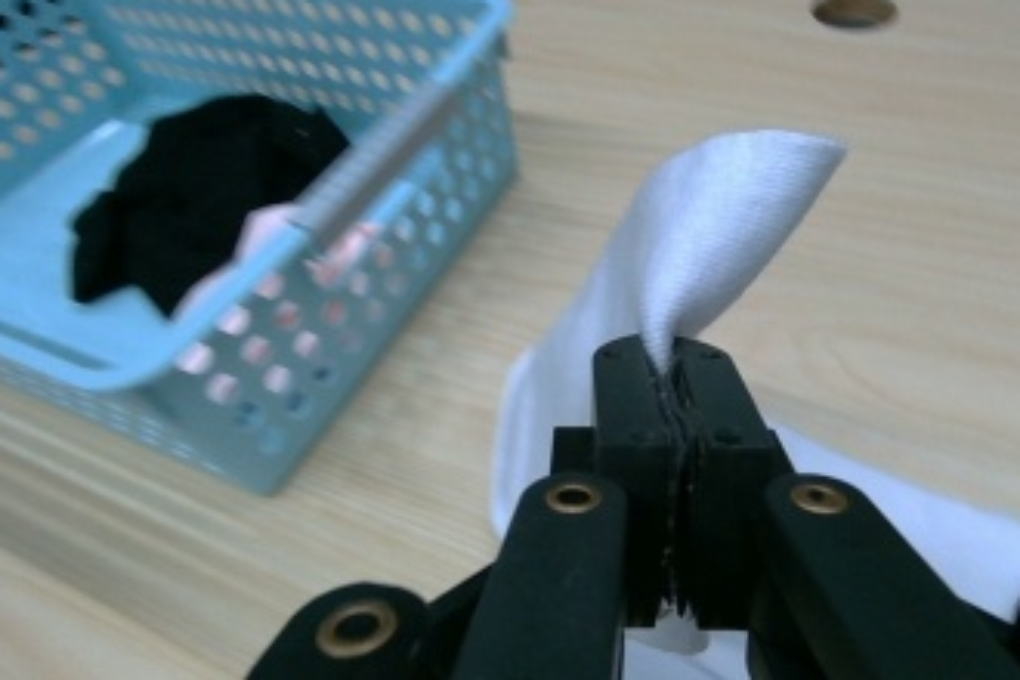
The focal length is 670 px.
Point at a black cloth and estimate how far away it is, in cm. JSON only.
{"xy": [233, 156], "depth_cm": 32.4}
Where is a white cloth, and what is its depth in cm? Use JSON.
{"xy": [724, 199], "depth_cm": 10.4}
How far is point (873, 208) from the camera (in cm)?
29.4
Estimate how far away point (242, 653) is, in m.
0.20
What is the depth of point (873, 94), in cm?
34.6
